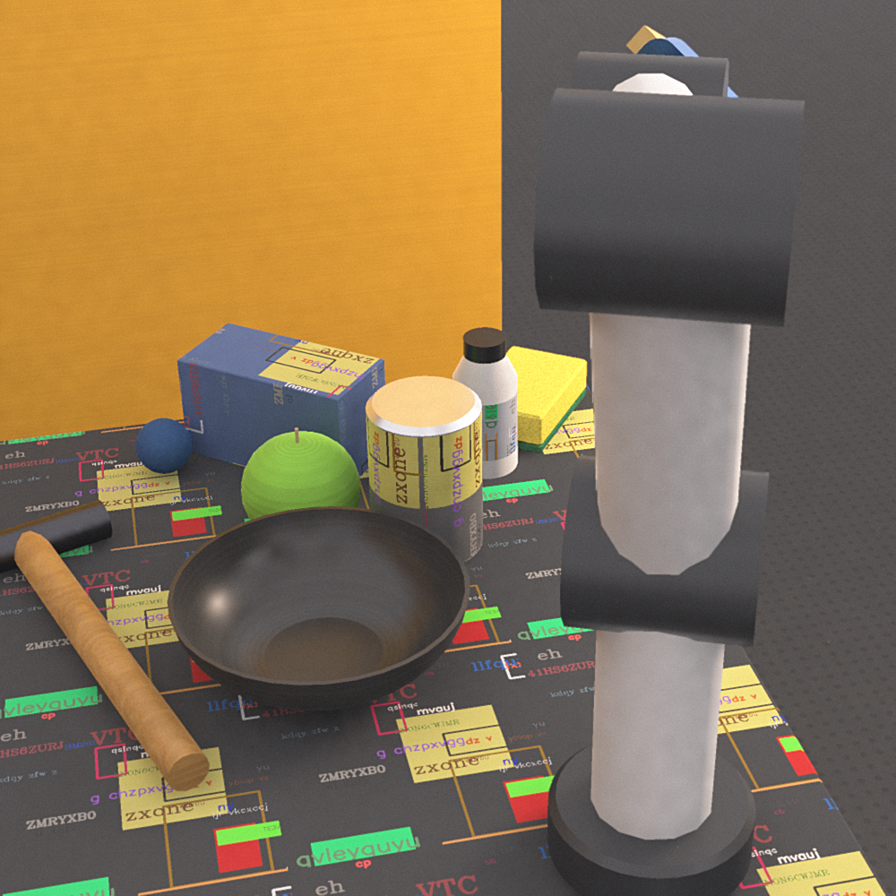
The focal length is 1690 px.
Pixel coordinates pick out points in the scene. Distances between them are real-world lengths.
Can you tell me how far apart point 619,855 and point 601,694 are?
8.3 centimetres

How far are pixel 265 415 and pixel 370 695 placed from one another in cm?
30.0

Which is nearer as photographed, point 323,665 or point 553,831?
point 553,831

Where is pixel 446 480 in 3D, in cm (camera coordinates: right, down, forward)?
(-0.1, 2.1, 106.8)

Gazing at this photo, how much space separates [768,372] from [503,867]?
2448 mm

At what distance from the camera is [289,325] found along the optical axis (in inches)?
63.03

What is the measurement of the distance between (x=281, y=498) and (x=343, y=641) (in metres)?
0.11

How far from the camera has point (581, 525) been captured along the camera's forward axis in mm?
761

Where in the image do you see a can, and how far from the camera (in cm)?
(428, 457), 105.7 cm

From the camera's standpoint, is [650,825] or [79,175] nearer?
[650,825]

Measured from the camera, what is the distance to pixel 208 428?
4.005ft

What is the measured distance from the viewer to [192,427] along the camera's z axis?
1228 millimetres

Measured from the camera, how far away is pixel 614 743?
827 millimetres

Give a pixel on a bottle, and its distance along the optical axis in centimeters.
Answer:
[495,397], 117.0 centimeters

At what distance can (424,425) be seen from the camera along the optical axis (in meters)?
1.05

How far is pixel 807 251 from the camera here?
3.69 m

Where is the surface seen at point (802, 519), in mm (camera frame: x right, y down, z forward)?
(585, 118, 2799)

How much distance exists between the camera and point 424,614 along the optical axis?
104.1 cm
